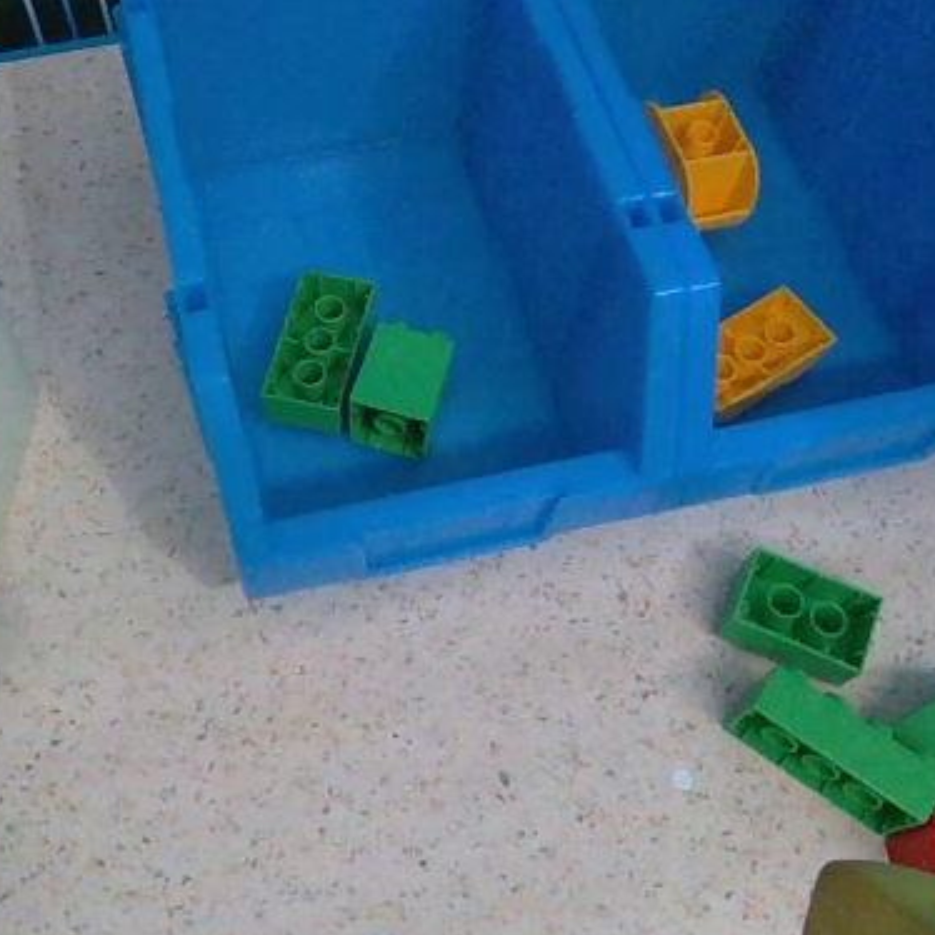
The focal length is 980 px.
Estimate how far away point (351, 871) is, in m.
0.335
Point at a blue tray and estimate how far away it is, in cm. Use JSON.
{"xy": [421, 126], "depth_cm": 45.6}
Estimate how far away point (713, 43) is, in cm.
45.2
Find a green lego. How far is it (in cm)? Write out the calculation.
Position in the image: (798, 618)
Endpoints: (735, 590), (869, 645)
Apparent size = √((869 - 735)² + (645 - 590)²) = 145 px
Actual size ≈ 5.0 cm
Distance = focal length · actual size / apparent size = 980 · 5.0 / 145 = 33.8 cm
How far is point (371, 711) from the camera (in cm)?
35.8
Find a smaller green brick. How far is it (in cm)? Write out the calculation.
Position in the image: (398, 388)
Endpoints: (381, 449), (414, 329)
Apparent size = √((414 - 381)² + (449 - 329)²) = 124 px
Actual size ≈ 4.9 cm
Distance = focal length · actual size / apparent size = 980 · 4.9 / 124 = 38.7 cm
